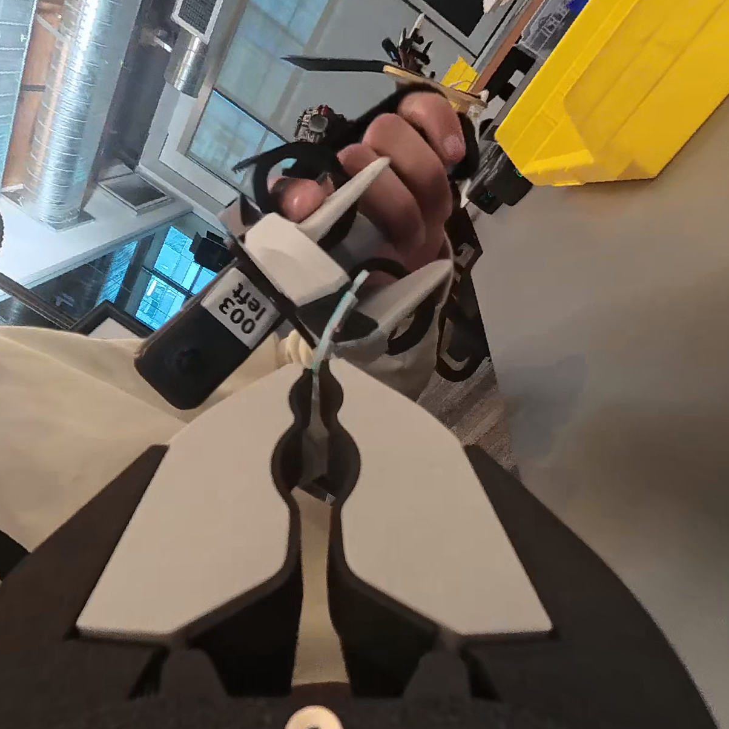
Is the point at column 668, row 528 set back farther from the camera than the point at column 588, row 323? No
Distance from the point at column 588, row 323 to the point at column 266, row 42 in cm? 550.8 centimeters
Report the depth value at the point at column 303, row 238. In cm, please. 15.9 centimeters
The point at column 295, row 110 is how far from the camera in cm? 508.8 centimeters
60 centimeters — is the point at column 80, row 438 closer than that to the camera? Yes
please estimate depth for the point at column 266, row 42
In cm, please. 484.6 centimeters
